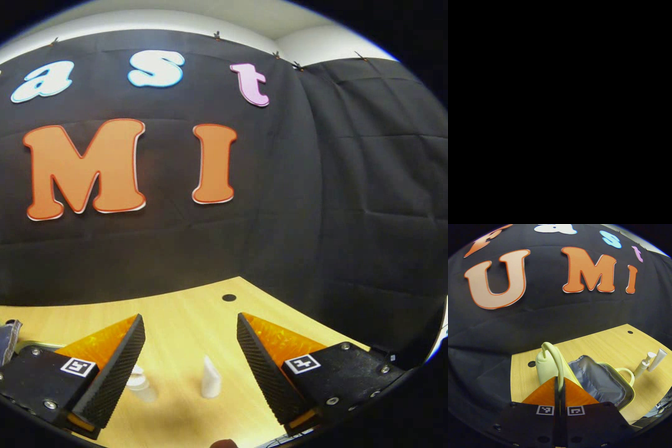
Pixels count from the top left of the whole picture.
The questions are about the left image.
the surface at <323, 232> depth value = 34.8 inches
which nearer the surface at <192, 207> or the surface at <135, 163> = The surface at <135, 163>
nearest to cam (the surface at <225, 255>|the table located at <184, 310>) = The table located at <184, 310>
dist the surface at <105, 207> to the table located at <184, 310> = 18.0 inches
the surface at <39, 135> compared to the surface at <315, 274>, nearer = The surface at <39, 135>
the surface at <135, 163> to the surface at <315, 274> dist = 38.0 inches
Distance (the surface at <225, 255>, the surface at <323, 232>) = 19.6 inches
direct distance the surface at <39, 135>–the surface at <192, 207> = 22.2 inches
